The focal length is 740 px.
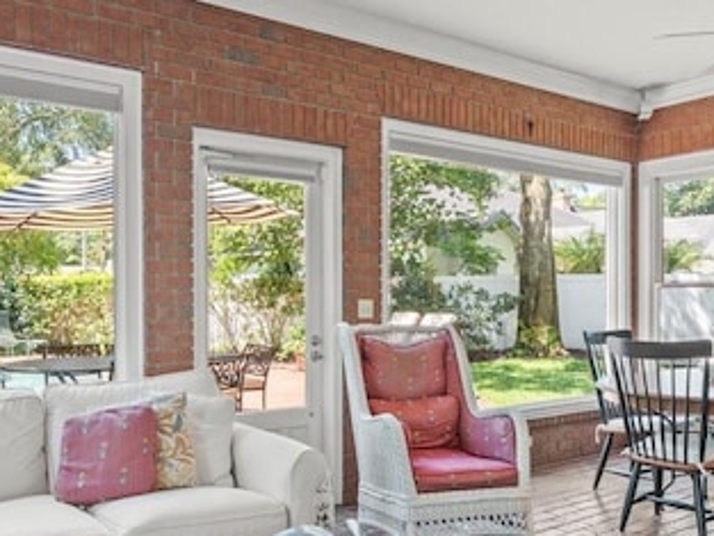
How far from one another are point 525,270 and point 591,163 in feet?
3.33

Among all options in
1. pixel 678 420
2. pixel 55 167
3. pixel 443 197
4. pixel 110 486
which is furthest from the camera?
pixel 443 197

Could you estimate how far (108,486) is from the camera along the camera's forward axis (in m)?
2.68

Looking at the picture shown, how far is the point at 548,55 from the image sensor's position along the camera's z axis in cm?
531

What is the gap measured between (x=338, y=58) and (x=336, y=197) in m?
0.82

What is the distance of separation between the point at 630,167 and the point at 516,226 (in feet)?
4.19

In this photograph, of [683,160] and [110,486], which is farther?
[683,160]

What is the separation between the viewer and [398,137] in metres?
4.75

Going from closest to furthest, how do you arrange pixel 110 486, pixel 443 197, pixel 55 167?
pixel 110 486 → pixel 55 167 → pixel 443 197

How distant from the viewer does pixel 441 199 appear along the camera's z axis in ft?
16.9

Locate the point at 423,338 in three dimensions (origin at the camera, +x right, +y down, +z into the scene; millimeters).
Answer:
(338, 376, 3957)

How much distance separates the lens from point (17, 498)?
2.70 m

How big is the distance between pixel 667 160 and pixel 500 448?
11.5 ft

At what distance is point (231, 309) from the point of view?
13.3 feet

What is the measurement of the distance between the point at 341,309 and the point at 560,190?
7.82 ft

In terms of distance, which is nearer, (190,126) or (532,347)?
(190,126)

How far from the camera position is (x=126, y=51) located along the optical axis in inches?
140

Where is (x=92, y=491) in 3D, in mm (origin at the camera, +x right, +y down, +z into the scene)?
(-991, 834, 2658)

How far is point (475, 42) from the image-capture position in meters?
4.99

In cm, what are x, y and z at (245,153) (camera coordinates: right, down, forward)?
(-62, -63, 405)

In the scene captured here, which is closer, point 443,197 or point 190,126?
point 190,126

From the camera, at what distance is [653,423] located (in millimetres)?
3954

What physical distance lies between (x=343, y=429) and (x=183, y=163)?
5.92ft
